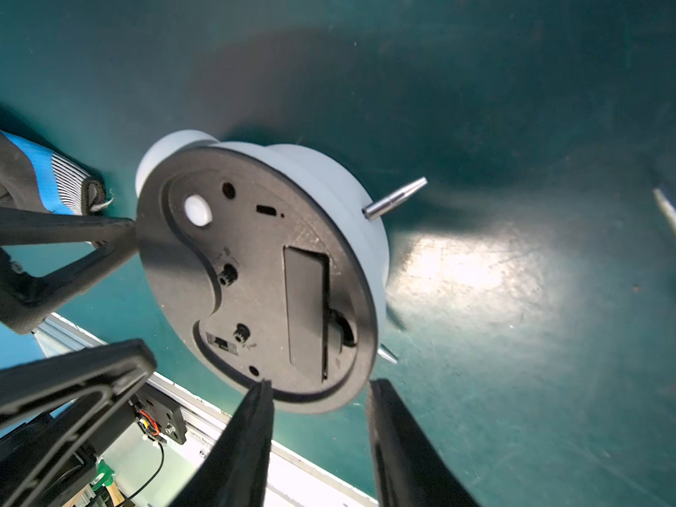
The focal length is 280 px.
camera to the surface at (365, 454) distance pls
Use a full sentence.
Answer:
The surface at (365, 454) sits 21.9 centimetres from the camera.
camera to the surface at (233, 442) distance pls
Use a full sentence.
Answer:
The surface at (233, 442) sits 7.1 centimetres from the camera.
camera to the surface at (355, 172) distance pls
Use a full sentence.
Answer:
The surface at (355, 172) sits 13.4 centimetres from the camera.
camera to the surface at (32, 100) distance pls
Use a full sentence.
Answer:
The surface at (32, 100) sits 20.9 centimetres from the camera.
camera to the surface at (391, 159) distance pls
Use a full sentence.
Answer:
The surface at (391, 159) sits 12.5 centimetres from the camera.
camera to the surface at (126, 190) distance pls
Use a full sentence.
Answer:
The surface at (126, 190) sits 20.6 centimetres from the camera.
